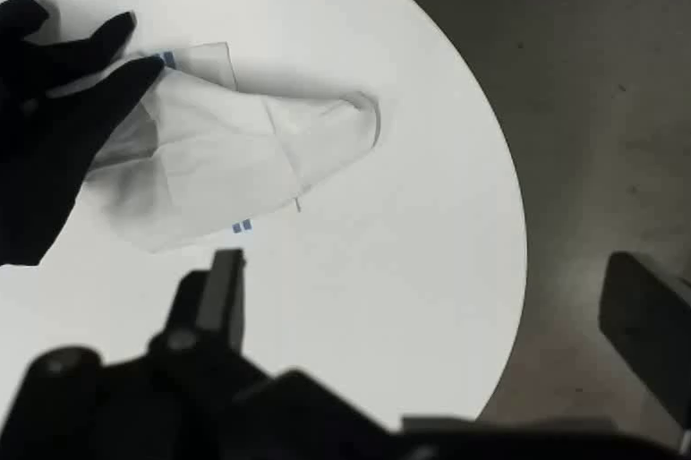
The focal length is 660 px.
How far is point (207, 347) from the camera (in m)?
0.113
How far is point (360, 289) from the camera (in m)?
0.825
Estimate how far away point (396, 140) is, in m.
0.749
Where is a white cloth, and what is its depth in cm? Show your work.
Position in the image: (214, 152)
Edge pixels: (170, 52), (272, 210)
Size in pixels = √((272 − 170)² + (210 − 52)²) = 188 px
Actual size ≈ 21.5 cm
Depth = focal length × actual size ÷ size in pixels = 660 × 21.5 ÷ 188 = 75.5 cm
